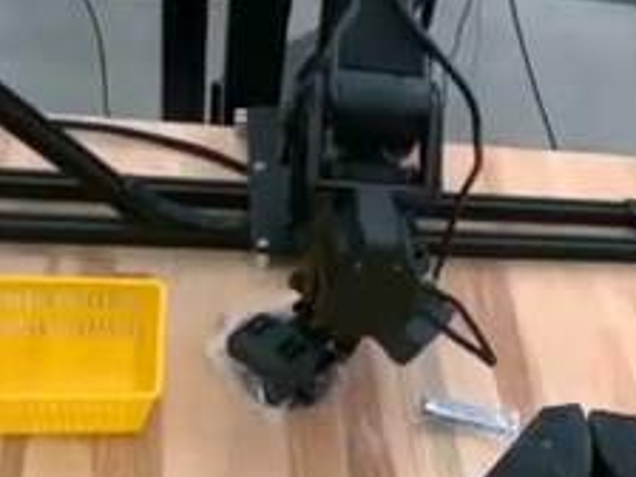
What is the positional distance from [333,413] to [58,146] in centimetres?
30.2

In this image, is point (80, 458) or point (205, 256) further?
point (205, 256)

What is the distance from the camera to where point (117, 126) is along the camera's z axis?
960 millimetres

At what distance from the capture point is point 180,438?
700mm

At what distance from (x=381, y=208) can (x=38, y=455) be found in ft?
1.01

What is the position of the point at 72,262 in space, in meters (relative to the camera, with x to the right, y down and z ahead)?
(-0.199, 0.022, 0.824)

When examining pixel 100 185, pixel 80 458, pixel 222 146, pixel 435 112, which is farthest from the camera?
pixel 222 146

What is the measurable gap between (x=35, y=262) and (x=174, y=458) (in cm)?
23.0

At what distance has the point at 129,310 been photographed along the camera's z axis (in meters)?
0.75

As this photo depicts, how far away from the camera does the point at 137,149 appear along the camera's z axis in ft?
3.10

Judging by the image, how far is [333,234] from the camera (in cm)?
56.9

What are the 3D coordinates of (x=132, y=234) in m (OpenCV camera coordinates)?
(-0.154, -0.002, 0.842)

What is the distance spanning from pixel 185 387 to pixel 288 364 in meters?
0.14

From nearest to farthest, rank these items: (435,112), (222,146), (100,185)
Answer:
(435,112)
(100,185)
(222,146)

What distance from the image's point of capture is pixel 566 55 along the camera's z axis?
314.5cm

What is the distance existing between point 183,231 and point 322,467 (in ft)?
0.86

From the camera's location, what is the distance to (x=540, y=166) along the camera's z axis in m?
1.00

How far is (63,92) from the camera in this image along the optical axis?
242.3 centimetres

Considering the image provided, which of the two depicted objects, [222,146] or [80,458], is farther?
[222,146]

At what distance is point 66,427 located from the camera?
685mm

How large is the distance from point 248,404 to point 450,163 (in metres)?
0.39

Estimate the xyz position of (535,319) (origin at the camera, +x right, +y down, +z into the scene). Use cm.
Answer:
(19.9, 7.4, 82.4)
